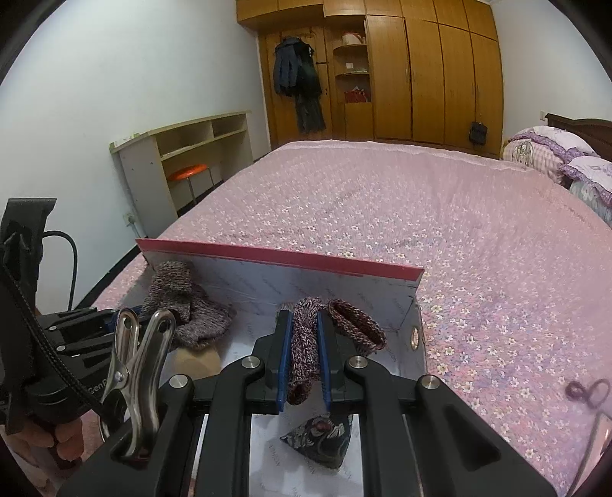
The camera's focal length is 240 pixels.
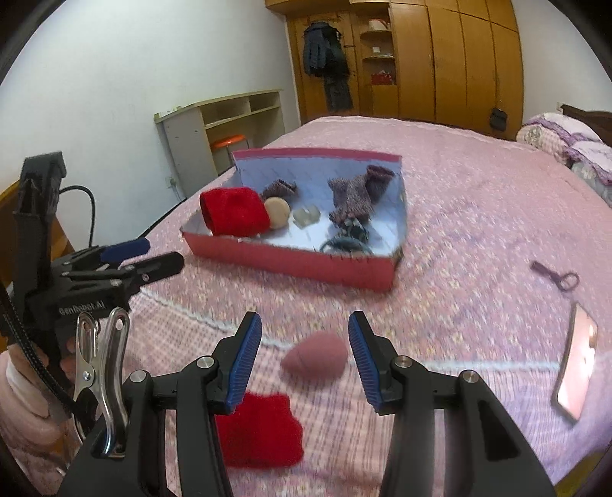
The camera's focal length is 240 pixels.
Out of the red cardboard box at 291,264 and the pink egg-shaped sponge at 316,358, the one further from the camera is the red cardboard box.
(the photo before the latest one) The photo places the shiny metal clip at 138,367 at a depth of 6.0 cm.
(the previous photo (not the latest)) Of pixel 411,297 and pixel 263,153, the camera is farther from pixel 263,153.
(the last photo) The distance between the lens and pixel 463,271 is 23.4 cm.
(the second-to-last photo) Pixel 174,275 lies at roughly 18.8 cm from the camera.
